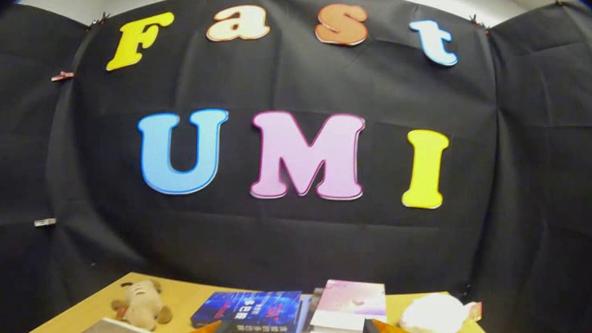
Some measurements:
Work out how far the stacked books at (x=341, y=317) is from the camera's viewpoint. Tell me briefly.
18.3 inches, roughly.

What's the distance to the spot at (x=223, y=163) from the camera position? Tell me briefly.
The depth is 33.6 inches.

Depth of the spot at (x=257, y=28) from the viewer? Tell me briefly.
34.8 inches, roughly.

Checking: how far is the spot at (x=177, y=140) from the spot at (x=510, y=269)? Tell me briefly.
52.9 inches

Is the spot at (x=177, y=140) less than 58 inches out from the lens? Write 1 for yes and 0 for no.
1

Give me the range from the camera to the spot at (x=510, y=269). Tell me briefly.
It's roughly 27.7 inches from the lens.

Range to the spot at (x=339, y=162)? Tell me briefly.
The camera is 33.7 inches from the spot at (x=339, y=162).

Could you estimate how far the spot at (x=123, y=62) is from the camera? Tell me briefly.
Roughly 34.7 inches from the viewpoint.

